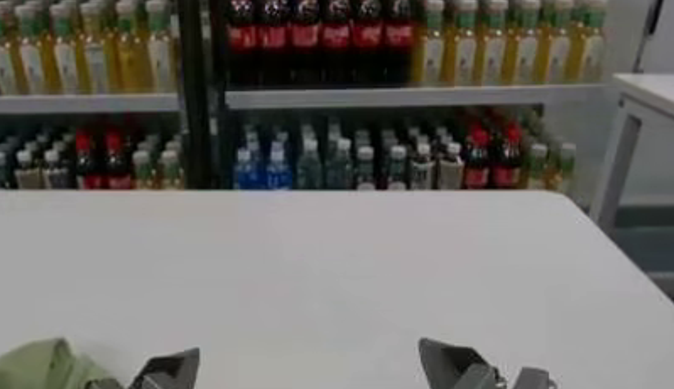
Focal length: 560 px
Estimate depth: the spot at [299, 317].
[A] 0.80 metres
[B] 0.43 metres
B
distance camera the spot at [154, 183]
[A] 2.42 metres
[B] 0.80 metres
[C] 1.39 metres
C
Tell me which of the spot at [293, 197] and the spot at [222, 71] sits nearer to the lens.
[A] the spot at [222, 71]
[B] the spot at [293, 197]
B
